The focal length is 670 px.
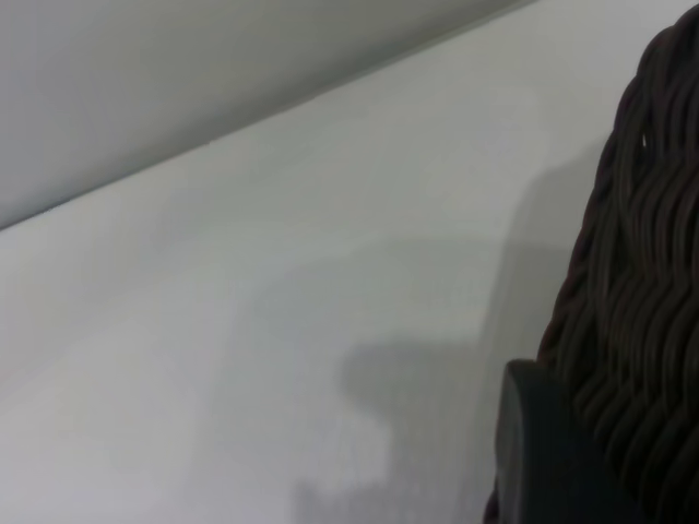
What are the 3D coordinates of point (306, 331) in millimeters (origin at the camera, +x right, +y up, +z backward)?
(-22, -27, -296)

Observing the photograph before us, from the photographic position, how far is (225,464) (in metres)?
0.289

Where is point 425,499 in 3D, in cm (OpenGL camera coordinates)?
(2.8, -9.3, -27.1)

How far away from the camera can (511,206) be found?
295mm

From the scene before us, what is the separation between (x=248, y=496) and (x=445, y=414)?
0.090 meters

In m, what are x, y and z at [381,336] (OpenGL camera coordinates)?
(0.011, -0.029, -0.290)

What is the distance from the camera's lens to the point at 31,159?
32.0 centimetres

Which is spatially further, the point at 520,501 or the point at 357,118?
the point at 357,118

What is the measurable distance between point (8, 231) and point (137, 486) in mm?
144

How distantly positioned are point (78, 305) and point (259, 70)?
0.462 feet

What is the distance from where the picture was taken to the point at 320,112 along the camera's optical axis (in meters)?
0.322

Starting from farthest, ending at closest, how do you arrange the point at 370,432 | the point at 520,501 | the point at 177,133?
the point at 177,133 > the point at 370,432 > the point at 520,501

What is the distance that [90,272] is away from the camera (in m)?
0.322

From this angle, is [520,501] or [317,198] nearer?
[520,501]

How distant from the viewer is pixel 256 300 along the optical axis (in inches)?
11.95

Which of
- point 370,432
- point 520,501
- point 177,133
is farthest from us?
point 177,133

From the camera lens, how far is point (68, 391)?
1.015 ft

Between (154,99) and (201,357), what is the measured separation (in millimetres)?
122

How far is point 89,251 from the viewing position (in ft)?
1.069

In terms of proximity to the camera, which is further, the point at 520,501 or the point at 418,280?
the point at 418,280

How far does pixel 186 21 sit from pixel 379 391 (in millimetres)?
176

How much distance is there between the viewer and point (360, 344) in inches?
11.43

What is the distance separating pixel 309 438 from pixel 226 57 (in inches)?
6.87
